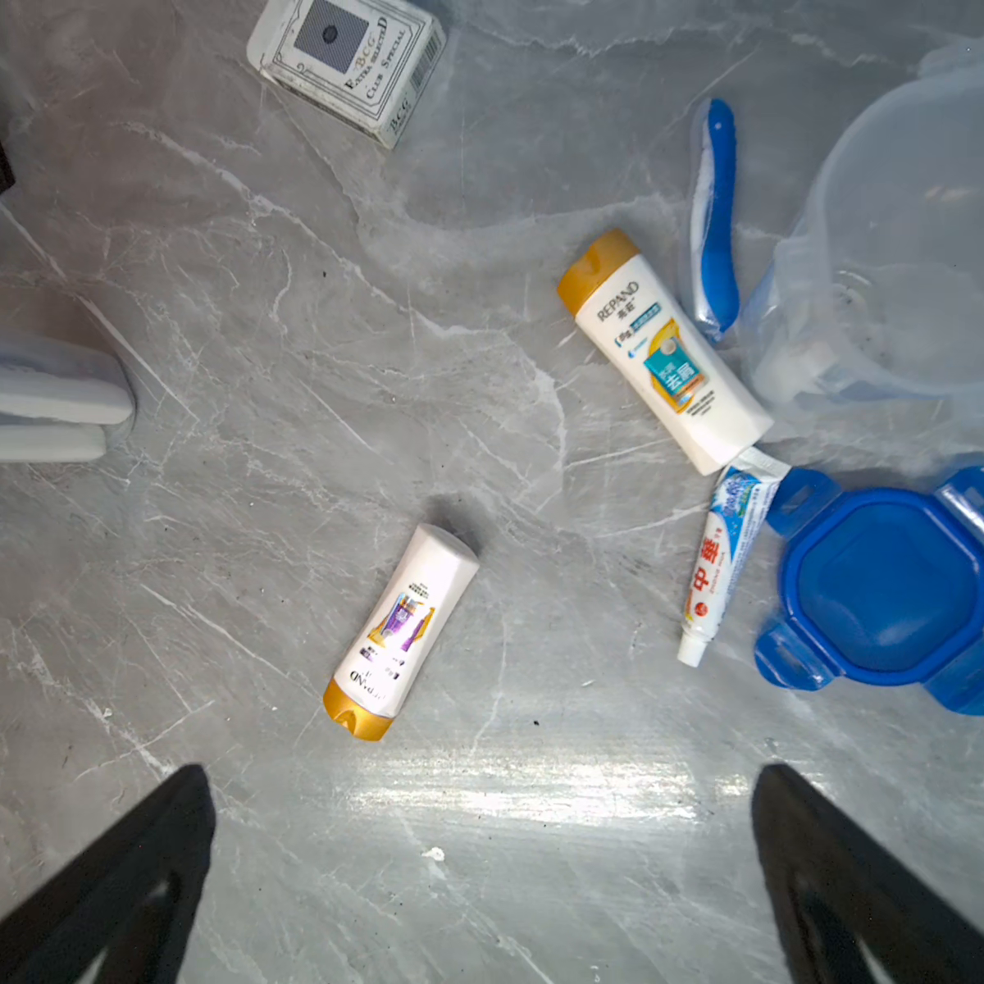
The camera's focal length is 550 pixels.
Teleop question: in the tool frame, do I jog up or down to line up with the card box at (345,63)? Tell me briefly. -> Go up.
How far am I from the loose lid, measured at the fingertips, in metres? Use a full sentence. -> The gap from the gripper tips to the loose lid is around 0.251 m.
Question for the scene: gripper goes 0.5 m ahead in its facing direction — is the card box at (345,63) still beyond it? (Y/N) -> N
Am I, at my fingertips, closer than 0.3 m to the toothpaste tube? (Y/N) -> Y
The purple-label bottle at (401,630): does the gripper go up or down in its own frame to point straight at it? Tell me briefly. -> Move the gripper down.
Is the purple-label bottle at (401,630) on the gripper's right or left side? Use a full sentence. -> To bring the tool in line with the purple-label bottle at (401,630), nudge it left.
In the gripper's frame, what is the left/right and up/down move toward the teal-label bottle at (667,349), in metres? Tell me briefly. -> It's 0.088 m right and 0.021 m up.
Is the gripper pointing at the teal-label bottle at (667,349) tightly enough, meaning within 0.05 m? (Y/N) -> N
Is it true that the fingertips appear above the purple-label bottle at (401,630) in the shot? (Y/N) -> N.
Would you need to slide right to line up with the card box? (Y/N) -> N
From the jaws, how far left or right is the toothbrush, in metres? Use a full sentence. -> The lateral move that lines the hand up with the toothbrush is 0.113 m right.
